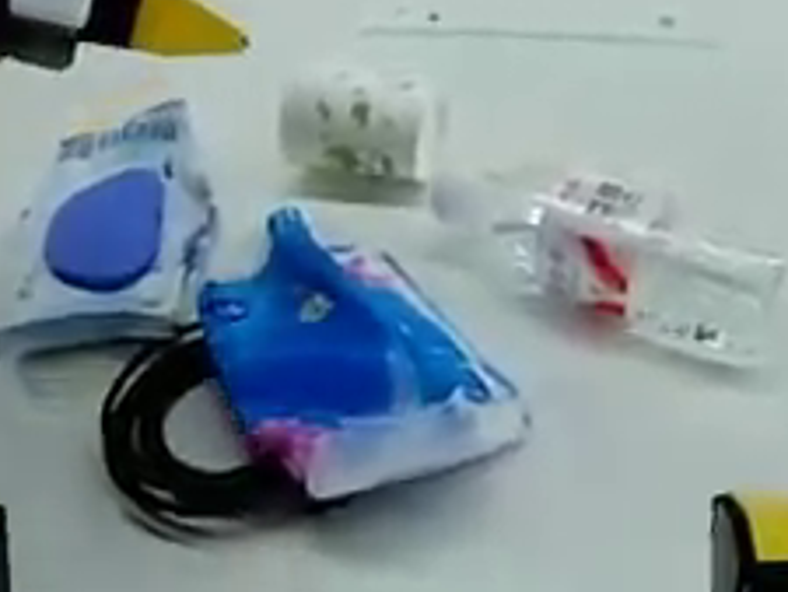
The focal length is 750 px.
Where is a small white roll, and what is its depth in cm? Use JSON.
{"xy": [362, 124], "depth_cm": 40.3}
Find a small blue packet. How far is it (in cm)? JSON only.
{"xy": [106, 253], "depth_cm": 39.6}
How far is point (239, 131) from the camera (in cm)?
50.8
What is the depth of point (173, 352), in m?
0.331
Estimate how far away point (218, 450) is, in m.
0.291
